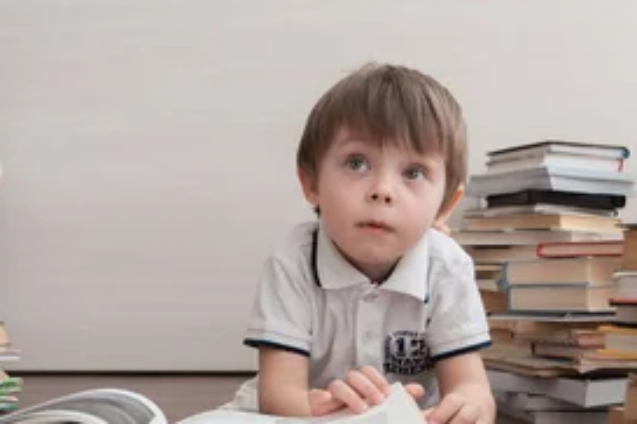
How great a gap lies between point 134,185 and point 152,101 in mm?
191

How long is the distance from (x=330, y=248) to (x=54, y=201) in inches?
53.1

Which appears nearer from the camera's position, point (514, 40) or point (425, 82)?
point (425, 82)

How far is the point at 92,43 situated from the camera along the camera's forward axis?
254 centimetres

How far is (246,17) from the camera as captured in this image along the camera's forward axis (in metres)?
2.53

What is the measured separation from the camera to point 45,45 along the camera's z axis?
8.35 feet

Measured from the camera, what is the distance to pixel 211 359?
2503mm

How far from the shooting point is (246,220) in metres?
2.51

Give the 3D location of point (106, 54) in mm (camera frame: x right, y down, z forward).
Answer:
(-474, -351, 2541)

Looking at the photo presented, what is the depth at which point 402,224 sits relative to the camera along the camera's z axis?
1252 millimetres

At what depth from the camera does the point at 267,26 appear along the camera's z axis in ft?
8.28

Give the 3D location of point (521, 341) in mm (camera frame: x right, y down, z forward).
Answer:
(299, 193, 1711)

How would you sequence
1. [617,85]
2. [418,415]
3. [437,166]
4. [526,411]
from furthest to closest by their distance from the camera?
[617,85] > [526,411] > [437,166] > [418,415]

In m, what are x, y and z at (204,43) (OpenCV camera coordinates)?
(-0.25, -0.37, 2.53)

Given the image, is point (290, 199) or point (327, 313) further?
point (290, 199)

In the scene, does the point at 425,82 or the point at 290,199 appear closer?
the point at 425,82

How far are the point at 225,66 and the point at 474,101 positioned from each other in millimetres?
545

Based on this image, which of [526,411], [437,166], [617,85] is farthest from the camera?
[617,85]

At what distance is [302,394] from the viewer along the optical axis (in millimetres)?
1273

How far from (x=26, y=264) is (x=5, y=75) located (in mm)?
429

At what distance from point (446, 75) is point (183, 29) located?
58cm

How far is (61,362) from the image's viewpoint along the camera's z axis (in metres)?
2.51

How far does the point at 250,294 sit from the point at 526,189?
0.88 m
